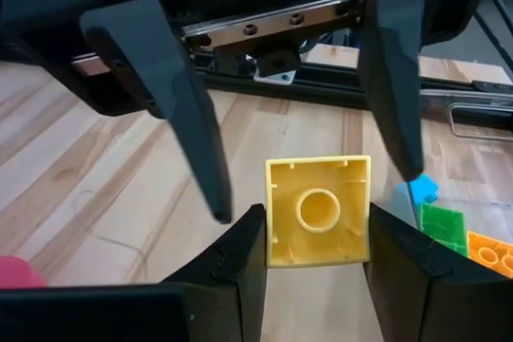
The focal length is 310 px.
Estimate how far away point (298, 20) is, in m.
0.126
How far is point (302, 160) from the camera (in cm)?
8.9
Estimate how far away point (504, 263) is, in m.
0.220
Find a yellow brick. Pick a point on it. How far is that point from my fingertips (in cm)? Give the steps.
Where the fingertips would meet: at (320, 221), depth ≈ 10.9 cm
Yellow brick: at (318, 211), depth ≈ 9.2 cm
Forward = object depth - fingertip depth = 9.2 - 10.9 = -1.7 cm
Right of the fingertips ≈ -0.2 cm
Down from the fingertips ≈ -0.6 cm
Straight-line distance = √(forward² + right² + down²) = √((-1.7)² + (-0.2)² + (-0.6)²) = 1.8 cm
